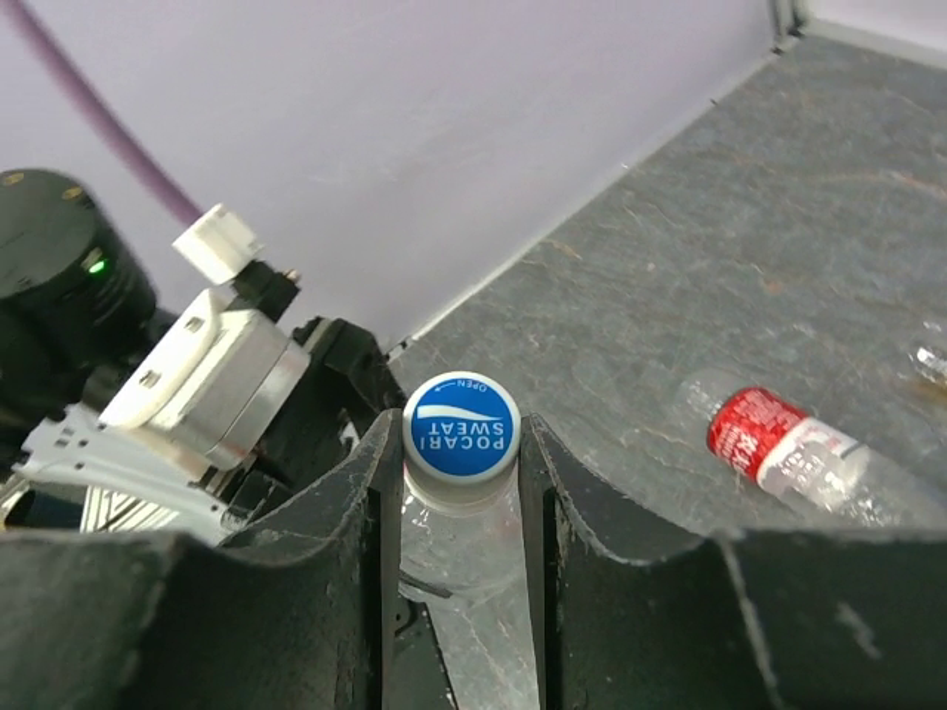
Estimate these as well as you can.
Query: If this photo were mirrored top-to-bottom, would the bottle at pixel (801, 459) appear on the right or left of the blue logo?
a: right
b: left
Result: a: right
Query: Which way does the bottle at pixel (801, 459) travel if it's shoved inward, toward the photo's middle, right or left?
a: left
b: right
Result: a: left
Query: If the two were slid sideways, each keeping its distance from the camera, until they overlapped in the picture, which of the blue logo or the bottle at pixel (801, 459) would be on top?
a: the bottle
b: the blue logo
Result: b: the blue logo
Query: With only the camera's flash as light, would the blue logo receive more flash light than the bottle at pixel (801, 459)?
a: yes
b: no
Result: a: yes
